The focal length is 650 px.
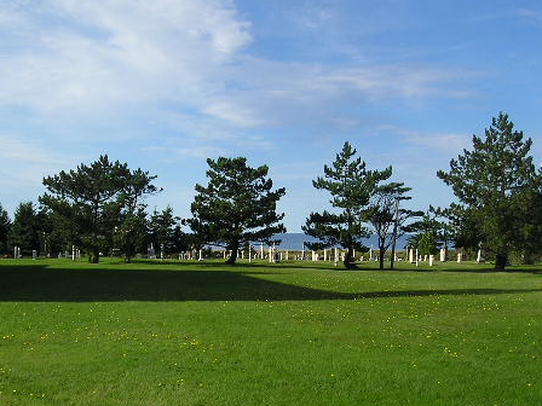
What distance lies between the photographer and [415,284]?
78.5 ft

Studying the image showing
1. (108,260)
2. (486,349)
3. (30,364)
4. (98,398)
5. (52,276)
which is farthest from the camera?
(108,260)

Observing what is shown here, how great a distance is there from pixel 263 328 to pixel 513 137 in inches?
1142

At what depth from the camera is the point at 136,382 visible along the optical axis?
7.47 meters

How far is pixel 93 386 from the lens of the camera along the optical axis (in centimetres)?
728

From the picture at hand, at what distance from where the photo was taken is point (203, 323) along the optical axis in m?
12.2

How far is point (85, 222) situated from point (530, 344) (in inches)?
1355

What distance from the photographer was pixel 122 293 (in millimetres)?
18075

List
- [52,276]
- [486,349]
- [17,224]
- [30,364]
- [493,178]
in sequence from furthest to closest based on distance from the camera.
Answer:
[17,224] > [493,178] > [52,276] > [486,349] > [30,364]

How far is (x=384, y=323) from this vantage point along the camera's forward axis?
41.8 feet

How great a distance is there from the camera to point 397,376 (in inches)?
314

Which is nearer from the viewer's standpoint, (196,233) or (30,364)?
(30,364)

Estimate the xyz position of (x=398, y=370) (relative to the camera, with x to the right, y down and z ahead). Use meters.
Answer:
(1.62, 2.13, 8.32)

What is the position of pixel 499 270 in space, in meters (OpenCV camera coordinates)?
(12.64, 3.76, 37.00)

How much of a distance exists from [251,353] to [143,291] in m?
9.93

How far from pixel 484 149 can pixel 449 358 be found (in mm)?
30349

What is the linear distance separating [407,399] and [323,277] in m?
20.8

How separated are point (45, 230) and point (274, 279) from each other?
31.7 m

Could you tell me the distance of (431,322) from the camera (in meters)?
12.9

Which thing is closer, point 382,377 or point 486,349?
point 382,377

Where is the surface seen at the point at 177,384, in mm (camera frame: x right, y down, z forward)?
(-1086, 2114, 7418)

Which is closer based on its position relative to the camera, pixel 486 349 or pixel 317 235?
pixel 486 349

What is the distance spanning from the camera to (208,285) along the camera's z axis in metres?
21.6
